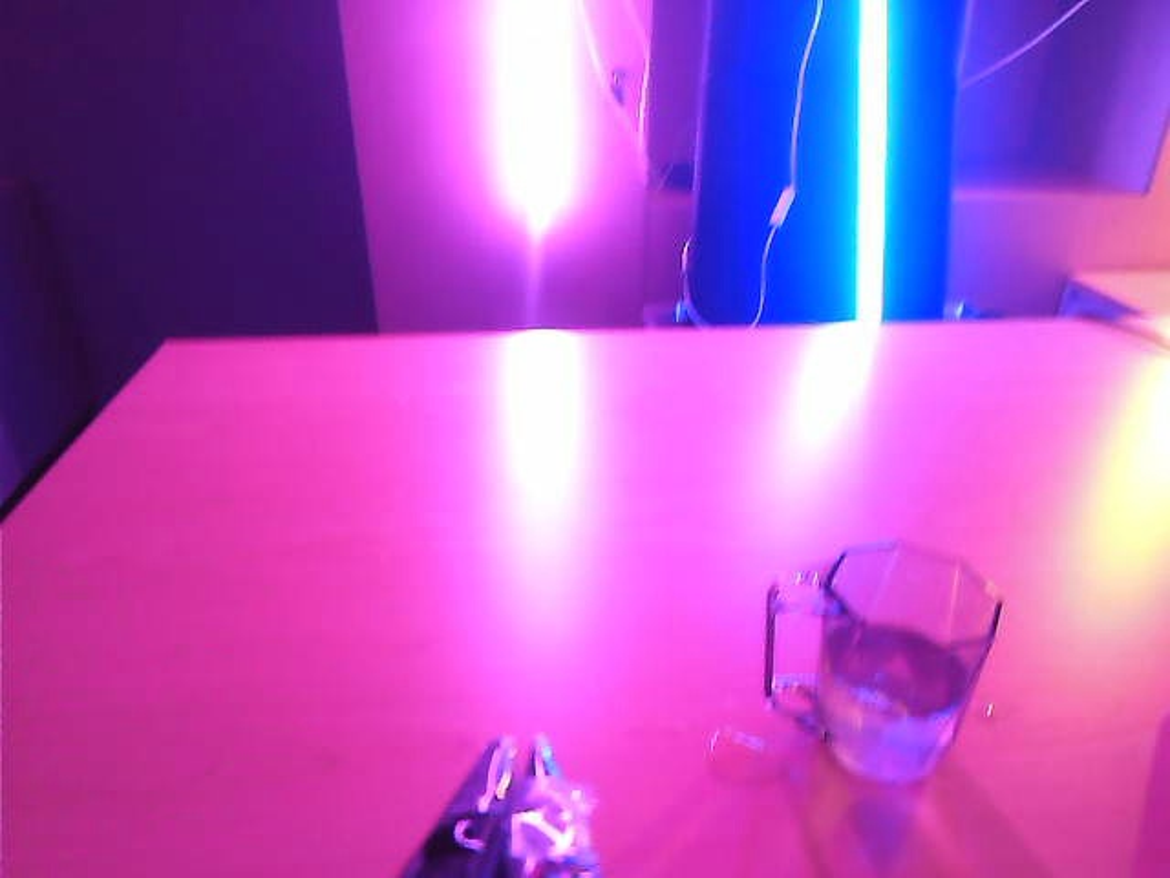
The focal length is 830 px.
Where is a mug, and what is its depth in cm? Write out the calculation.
Location: (907, 613)
Edge pixels: (829, 745), (908, 546)
Size in pixels = sqrt((908 - 829)**2 + (745 - 546)**2) = 214 px
True size ~ 11.1 cm
Depth = focal length * true size / size in pixels = 830 * 11.1 / 214 = 43.1 cm
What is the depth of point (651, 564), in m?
0.591
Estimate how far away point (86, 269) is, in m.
1.936
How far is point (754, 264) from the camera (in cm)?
141.2
